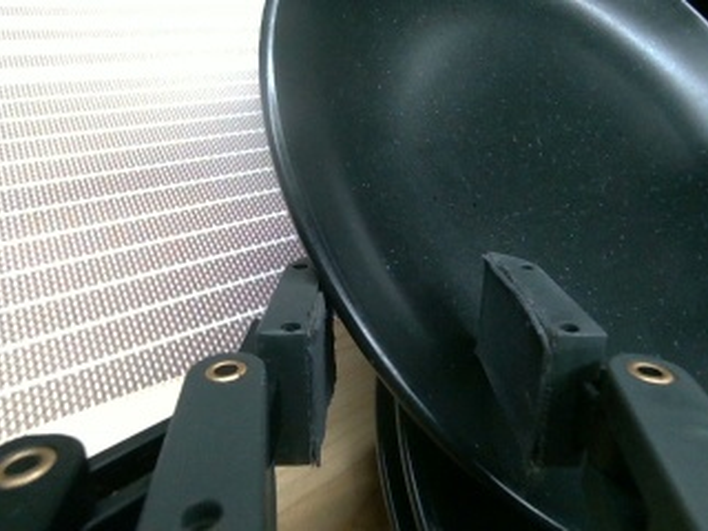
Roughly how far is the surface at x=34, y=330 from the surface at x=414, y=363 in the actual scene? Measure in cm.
11.1 centimetres.

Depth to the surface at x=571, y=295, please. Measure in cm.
13.6 centimetres.

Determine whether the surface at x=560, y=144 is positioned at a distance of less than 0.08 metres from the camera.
No.

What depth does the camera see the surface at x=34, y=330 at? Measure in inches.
5.3 inches.

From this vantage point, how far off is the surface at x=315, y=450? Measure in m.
0.080 metres.

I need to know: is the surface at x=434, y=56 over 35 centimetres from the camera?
No.

